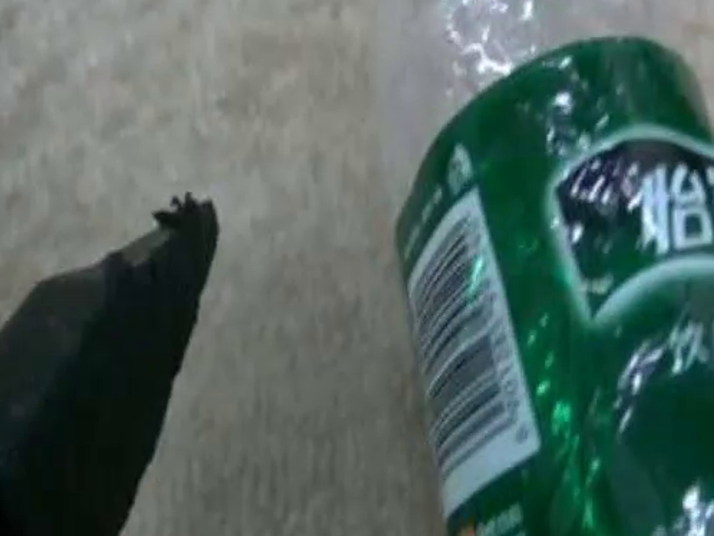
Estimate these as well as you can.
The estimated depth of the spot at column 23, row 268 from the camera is 0.16m.
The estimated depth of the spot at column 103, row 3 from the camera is 0.18m.
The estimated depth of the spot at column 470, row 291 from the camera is 0.11m.
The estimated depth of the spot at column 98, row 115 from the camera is 0.17m.
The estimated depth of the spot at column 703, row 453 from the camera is 0.09m.
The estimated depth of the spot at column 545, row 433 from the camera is 0.09m.
